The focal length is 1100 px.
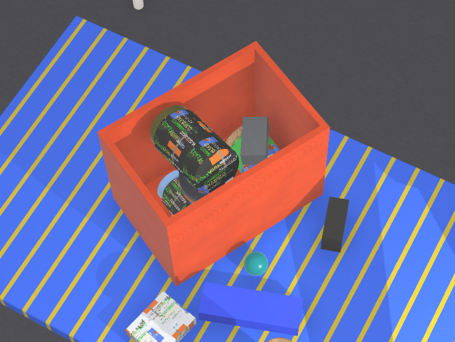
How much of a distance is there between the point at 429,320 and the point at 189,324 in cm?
38.7

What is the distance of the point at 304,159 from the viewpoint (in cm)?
173.5

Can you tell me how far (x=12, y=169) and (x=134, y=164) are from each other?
24.5 centimetres

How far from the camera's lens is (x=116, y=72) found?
2.03 metres

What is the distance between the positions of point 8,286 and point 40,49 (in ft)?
4.17

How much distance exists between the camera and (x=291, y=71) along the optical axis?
9.578 feet

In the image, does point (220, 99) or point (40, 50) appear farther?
point (40, 50)

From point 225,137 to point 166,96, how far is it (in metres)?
0.24

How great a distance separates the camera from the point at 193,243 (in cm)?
172.6

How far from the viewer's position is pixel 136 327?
1.75 metres

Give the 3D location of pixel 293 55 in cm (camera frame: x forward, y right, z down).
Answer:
(294.5, 17.8, -30.9)

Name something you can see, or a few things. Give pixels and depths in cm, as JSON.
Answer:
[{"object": "block", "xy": [250, 308], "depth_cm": 176.0}]

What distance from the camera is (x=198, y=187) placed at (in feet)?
5.51

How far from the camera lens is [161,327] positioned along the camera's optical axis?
175.4cm

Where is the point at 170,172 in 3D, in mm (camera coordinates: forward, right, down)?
(1918, -100, 2)

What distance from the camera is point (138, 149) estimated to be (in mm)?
1802

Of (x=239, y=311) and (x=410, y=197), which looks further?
(x=410, y=197)

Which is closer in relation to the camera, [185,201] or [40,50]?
[185,201]
